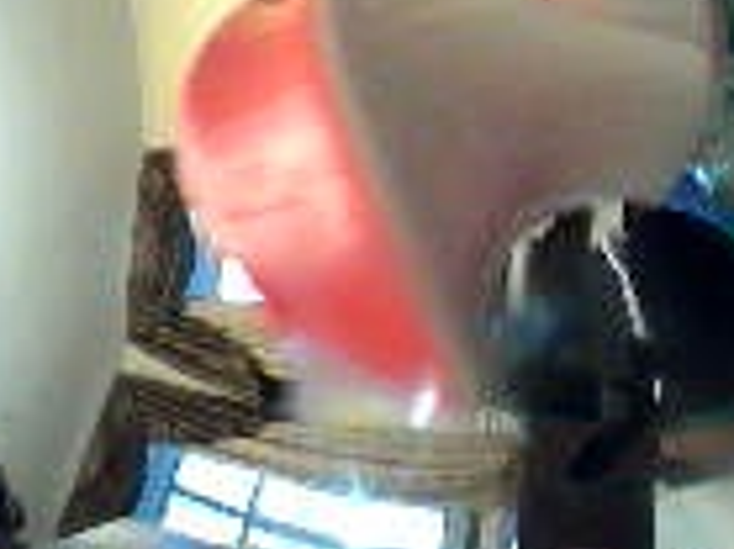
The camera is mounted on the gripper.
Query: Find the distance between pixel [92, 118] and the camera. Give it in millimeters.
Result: Roughly 2627 millimeters.
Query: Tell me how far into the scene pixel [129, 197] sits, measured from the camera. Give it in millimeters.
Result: Roughly 3118 millimeters.
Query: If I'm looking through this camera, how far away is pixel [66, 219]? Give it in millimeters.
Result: Roughly 2654 millimeters.
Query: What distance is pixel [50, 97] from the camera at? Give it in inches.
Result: Roughly 89.7 inches.
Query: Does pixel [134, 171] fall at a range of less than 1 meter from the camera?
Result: No.
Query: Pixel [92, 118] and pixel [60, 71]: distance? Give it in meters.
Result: Roughly 0.436 meters.
